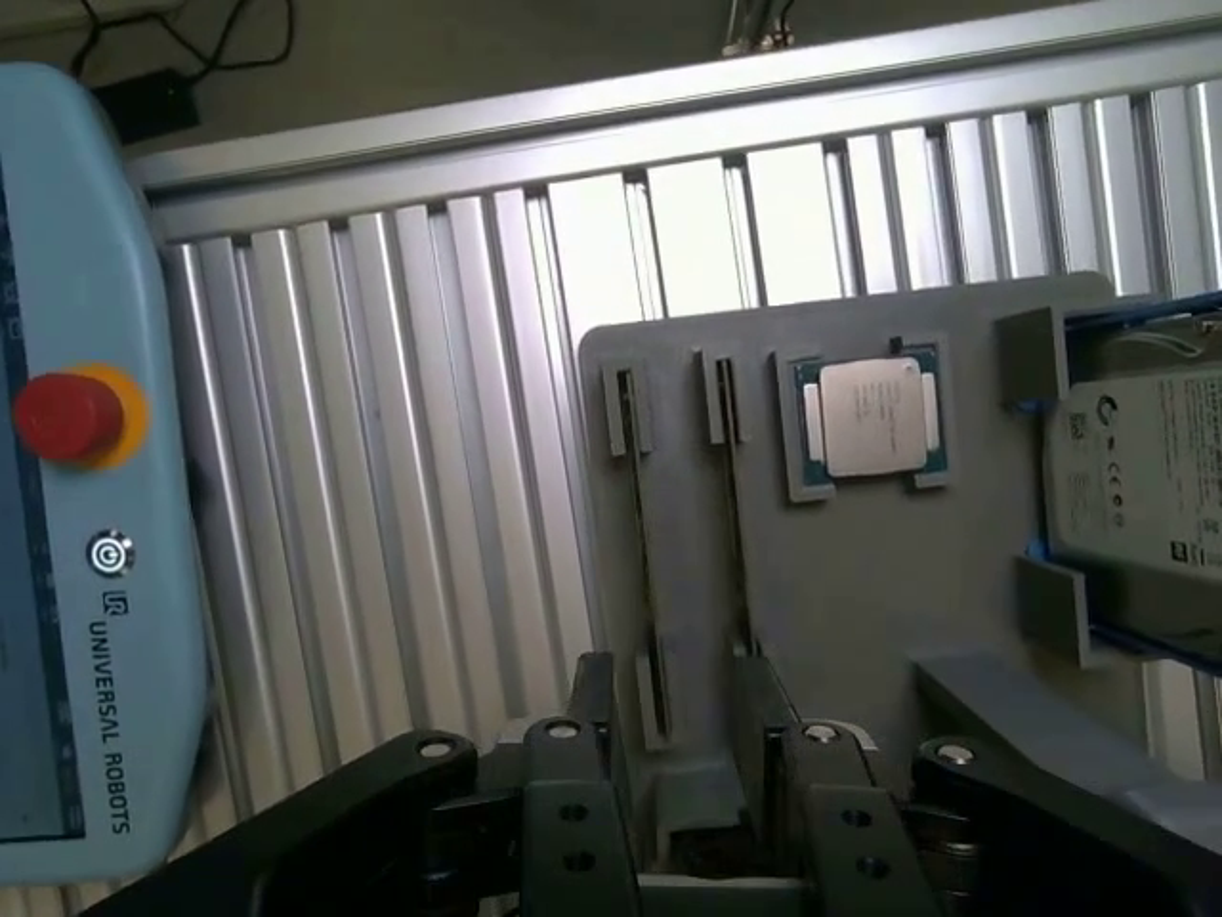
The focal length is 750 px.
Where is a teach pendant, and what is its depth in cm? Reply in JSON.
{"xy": [77, 480], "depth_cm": 26.5}
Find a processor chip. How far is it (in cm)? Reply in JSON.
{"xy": [869, 419], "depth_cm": 27.8}
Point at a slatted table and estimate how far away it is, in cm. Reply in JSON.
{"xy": [384, 480], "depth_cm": 30.8}
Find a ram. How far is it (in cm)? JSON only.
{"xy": [739, 518], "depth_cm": 28.9}
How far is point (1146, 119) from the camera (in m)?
0.30
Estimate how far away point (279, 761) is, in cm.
31.2
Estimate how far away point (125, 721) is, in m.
0.27
